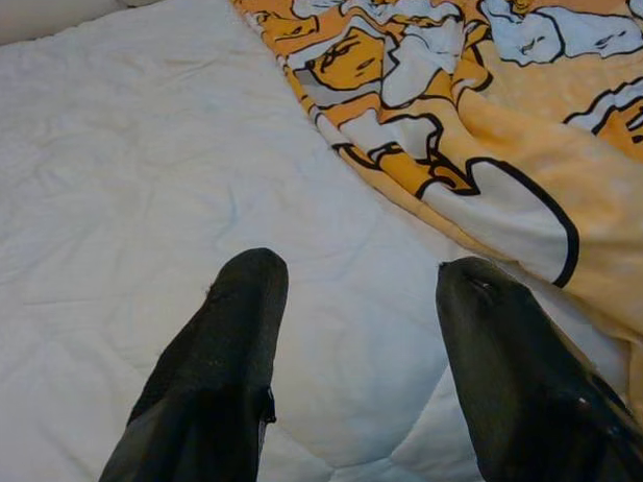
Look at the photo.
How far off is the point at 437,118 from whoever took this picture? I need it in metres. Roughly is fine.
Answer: Approx. 0.36 m
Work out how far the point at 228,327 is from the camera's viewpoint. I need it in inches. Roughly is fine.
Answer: Approx. 3 in
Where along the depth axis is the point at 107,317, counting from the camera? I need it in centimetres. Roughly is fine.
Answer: Approx. 34 cm
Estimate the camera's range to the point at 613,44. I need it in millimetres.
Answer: Approx. 457 mm
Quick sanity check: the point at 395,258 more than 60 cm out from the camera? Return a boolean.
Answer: False
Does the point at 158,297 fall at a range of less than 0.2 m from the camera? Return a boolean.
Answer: False
